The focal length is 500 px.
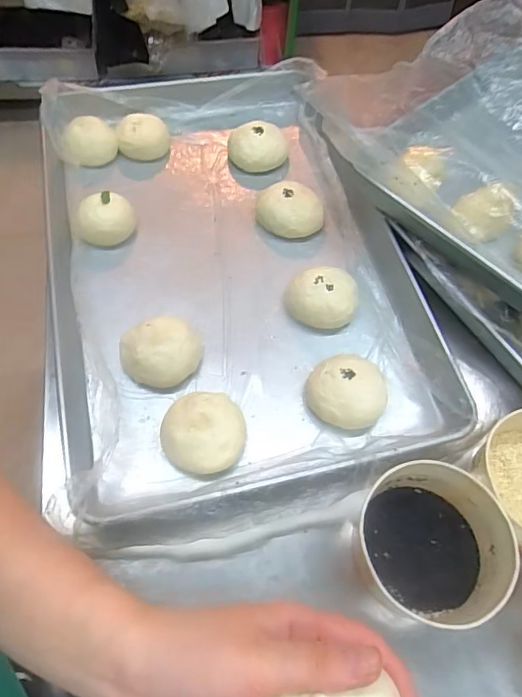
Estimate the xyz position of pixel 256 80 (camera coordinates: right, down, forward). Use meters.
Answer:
(-0.007, -0.407, 0.765)

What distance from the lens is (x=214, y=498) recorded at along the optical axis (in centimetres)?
44.9

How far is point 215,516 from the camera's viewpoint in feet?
1.453

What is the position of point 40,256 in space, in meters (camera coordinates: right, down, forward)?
(-0.780, -0.327, 1.780)

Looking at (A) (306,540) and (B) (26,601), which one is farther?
(A) (306,540)

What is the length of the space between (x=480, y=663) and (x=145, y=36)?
6.745 ft

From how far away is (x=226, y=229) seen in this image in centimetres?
67.4

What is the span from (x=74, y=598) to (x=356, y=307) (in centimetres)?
44.2

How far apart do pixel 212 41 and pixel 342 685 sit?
217.8 centimetres

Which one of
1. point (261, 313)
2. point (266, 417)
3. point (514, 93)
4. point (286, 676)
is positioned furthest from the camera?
point (514, 93)

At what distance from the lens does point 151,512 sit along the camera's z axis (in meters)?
0.439

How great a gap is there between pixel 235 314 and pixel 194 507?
0.246m

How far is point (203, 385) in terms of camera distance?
56.0 centimetres

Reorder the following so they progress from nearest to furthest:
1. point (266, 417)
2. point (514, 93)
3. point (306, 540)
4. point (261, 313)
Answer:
point (306, 540) → point (266, 417) → point (261, 313) → point (514, 93)

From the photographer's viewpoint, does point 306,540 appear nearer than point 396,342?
Yes

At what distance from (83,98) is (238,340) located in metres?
0.449

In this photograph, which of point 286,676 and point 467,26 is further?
point 467,26

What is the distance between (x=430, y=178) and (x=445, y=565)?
0.438m

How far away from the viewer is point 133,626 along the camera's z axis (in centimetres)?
23.7

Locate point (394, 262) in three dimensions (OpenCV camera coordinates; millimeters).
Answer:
(163, -105, 616)

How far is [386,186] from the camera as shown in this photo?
0.596 metres

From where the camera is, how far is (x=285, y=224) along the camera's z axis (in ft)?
2.131

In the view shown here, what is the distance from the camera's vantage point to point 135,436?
51.6 centimetres
